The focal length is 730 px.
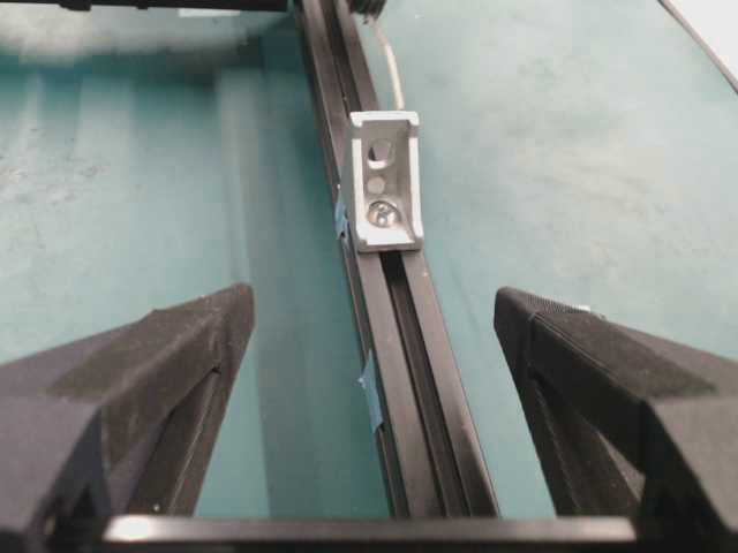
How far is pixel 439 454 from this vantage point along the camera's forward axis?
6.45 inches

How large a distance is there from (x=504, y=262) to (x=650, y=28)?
8.06 inches

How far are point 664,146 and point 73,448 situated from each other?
290 mm

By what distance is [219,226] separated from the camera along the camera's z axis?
0.254m

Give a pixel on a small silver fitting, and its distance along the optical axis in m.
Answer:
(383, 177), 0.211 m

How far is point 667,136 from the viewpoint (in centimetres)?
32.0

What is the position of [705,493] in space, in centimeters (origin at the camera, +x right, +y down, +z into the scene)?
(4.2, 2.7, 8.7)

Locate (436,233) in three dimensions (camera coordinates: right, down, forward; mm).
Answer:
(29, -14, 265)

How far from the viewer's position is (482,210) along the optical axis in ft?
0.904

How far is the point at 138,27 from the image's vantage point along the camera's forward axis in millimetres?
335

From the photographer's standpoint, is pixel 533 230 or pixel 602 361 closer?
pixel 602 361

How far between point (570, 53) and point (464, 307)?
18.1 centimetres

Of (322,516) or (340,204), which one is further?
(340,204)

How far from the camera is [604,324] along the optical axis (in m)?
0.130

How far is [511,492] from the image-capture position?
198 millimetres

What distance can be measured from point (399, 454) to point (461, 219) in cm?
13.0

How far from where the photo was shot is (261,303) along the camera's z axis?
233 millimetres

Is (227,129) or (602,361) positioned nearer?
(602,361)
